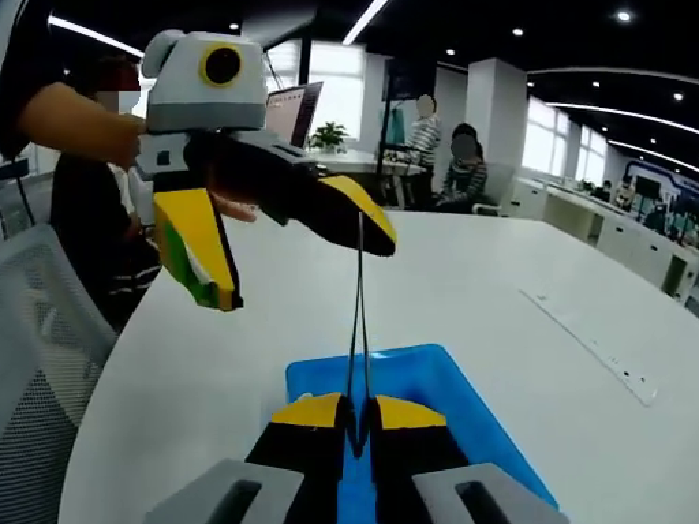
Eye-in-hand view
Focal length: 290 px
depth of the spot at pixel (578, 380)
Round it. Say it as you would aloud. Twenty-three centimetres
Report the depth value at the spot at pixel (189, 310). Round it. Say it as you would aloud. Thirty-one centimetres
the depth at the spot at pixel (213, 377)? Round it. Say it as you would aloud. Twenty-two centimetres
